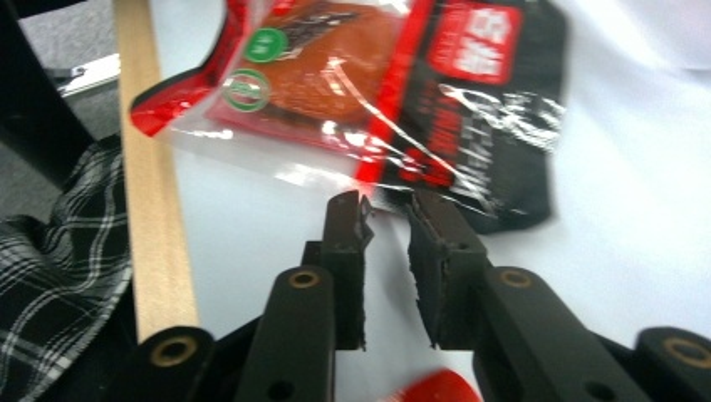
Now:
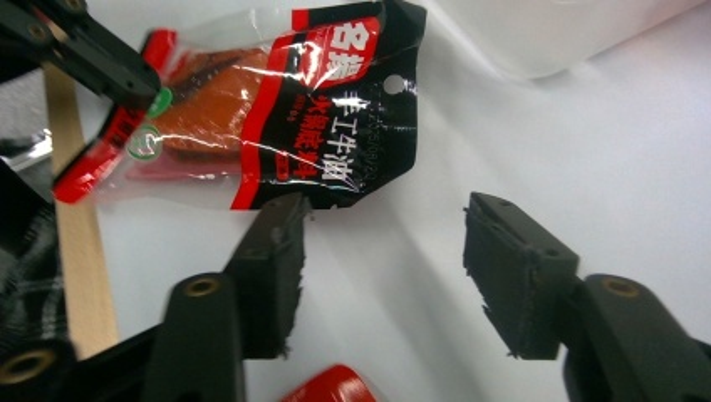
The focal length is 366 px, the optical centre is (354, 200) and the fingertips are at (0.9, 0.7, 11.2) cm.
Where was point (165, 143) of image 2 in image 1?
[272, 95]
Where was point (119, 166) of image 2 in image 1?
[209, 110]
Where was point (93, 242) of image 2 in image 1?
[161, 189]
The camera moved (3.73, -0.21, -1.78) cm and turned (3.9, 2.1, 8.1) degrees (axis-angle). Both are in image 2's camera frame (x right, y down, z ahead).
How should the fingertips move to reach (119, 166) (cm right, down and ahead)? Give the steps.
Match in image 1: (209, 110)
Lens distortion: small
Corrected for the turn = (209, 110) rotated by (-3.9, -2.1, -8.1) degrees = (186, 157)
Disparity in x = 186 - 119 = 67 px
Pixels from centre = 186 - 354 = -168 px
Depth = (focal length * move right - pixels from centre * move ahead) / disparity = (366 * 3.73 - (-168) * (-1.78)) / 67 = (1365.18 - 299.04) / 67 = 1066.14 / 67 = 15.9 cm
Right of the camera = (x - centre x) * depth / focal length = (119 - 354) * 15.9 / 366 = -10.2 cm
Down from the camera = (y - centre y) * depth / focal length = (166 - 200) * 15.9 / 366 = -1.5 cm
From the fingertips = (right, down, depth) - fingertips = (-10.2, -1.5, 15.9) - (0.9, 0.7, 11.2) = (-11.1, -2.2, 4.7) cm
Between the fingers? no
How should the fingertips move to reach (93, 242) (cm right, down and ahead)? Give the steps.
Match in image 1: (161, 189)
Lens distortion: small
Corrected for the turn = (161, 189) rotated by (-3.9, -2.1, -8.1) degrees = (145, 243)
Disparity in x = 145 - 93 = 52 px
Pixels from centre = 145 - 354 = -209 px
Depth = (focal length * move right - pixels from centre * move ahead) / disparity = (366 * 3.73 - (-209) * (-1.78)) / 52 = (1365.18 - 372.02) / 52 = 993.16 / 52 = 19.1 cm
Right of the camera ~ -13.8 cm
Down from the camera ~ 2.2 cm
From the fingertips = (right, down, depth) - fingertips = (-13.8, 2.2, 19.1) - (0.9, 0.7, 11.2) = (-14.7, 1.5, 7.9) cm
Between the fingers? no
